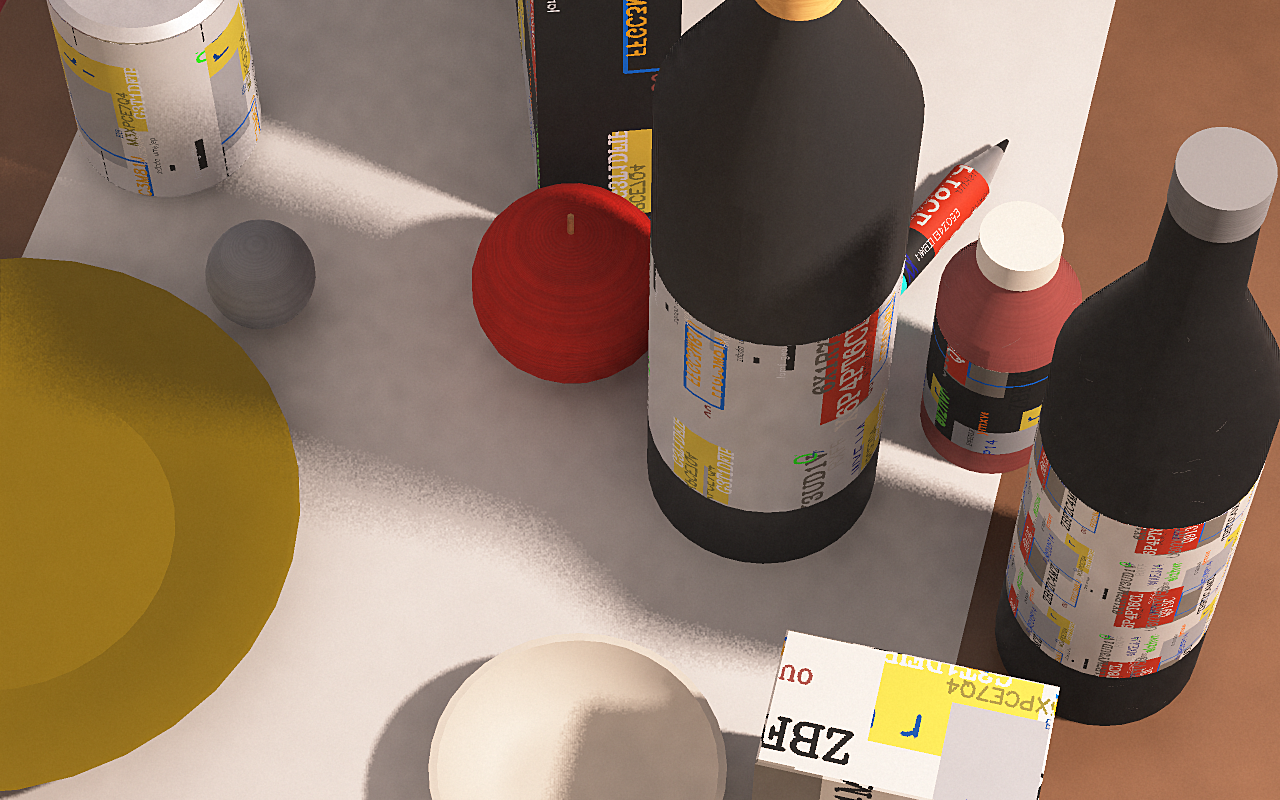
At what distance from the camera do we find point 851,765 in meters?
1.082

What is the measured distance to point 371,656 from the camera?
120.1 cm

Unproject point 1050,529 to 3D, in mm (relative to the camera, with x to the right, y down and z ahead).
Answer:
(139, 44, 1096)

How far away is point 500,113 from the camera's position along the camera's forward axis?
1.329 metres

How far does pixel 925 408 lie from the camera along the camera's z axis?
1.240 metres

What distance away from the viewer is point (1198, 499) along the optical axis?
3.428 ft

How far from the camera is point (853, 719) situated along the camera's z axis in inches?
42.93

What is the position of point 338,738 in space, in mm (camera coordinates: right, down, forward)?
(-110, 124, 1183)

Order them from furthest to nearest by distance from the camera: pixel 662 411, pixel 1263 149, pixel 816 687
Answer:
pixel 662 411
pixel 816 687
pixel 1263 149

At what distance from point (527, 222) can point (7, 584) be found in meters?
0.237

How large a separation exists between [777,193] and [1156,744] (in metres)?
0.292

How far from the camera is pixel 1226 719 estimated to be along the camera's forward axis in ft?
3.904

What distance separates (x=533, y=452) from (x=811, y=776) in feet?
0.720

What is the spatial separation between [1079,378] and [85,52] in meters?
0.420

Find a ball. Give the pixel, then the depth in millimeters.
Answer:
(260, 274), 1241 millimeters

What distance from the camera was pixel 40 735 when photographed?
1168mm

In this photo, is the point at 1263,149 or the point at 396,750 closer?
the point at 1263,149

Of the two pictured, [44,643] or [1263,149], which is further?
[44,643]
